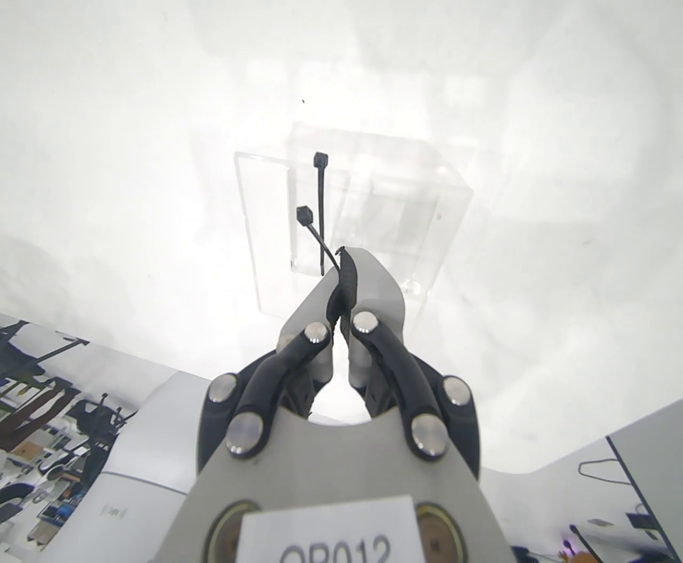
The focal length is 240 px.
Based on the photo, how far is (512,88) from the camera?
9.4 cm

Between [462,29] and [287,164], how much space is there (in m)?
0.10

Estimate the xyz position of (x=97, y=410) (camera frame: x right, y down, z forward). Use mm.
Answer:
(-3187, 1794, 2904)

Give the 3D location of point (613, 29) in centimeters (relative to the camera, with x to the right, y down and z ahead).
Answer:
(8.7, -8.0, 7.9)

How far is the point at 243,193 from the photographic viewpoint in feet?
0.49

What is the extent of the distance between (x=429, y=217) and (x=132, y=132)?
0.18 m

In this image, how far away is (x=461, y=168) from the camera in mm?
113

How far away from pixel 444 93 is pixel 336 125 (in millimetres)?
50

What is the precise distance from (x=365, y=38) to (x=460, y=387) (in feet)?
0.44

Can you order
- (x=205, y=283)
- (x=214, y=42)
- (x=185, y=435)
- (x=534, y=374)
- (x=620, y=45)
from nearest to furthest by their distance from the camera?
(x=620, y=45)
(x=214, y=42)
(x=534, y=374)
(x=205, y=283)
(x=185, y=435)

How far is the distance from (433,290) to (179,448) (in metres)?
0.55

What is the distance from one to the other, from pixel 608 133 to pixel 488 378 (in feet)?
0.57

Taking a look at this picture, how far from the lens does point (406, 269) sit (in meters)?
0.15

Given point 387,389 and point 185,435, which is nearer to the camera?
point 387,389

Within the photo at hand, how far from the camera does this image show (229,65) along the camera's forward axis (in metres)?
0.11

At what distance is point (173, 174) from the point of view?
153 millimetres

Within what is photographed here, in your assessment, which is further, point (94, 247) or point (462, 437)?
point (94, 247)

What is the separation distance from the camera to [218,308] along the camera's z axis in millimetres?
231

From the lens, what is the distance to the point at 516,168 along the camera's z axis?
0.355 feet

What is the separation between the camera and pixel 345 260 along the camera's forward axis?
11.8 cm

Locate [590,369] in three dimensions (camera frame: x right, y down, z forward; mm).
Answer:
(160, 71, 162)

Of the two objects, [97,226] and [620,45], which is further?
[97,226]

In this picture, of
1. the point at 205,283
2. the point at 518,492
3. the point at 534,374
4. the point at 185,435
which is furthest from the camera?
the point at 518,492
